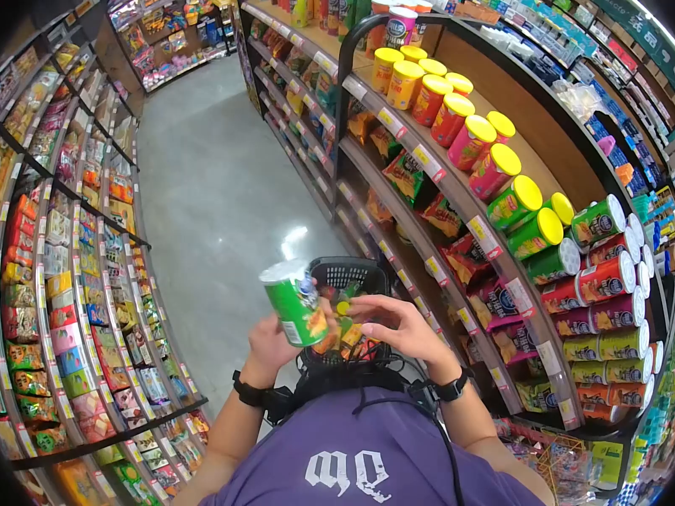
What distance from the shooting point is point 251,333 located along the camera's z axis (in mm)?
365

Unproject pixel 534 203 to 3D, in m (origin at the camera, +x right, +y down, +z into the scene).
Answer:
(0.358, -0.092, 0.368)

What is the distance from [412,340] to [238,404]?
0.312m

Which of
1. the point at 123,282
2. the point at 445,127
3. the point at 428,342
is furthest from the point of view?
the point at 123,282

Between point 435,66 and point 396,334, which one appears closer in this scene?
point 396,334

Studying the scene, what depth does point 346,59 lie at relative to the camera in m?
0.577

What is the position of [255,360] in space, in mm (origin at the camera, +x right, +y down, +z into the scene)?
(-135, 177, 385)

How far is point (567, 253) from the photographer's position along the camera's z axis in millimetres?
341

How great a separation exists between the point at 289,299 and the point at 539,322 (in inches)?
20.51

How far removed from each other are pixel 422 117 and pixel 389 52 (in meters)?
0.193

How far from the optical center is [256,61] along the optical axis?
1535 millimetres

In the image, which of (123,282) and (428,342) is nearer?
(428,342)

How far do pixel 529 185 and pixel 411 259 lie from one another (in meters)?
0.699

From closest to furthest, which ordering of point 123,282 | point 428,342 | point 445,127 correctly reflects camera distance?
1. point 428,342
2. point 445,127
3. point 123,282

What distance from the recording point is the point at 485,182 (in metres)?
0.454

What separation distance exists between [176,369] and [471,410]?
1.673 metres

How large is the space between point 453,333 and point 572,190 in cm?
73.4

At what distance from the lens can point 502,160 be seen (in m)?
0.387

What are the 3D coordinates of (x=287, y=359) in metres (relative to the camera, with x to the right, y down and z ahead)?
(-0.087, 0.184, 0.416)

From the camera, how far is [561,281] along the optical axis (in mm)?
375

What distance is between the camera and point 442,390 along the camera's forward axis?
14.47 inches

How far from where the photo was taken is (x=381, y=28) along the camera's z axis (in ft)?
1.775

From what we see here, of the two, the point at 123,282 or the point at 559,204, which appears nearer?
the point at 559,204
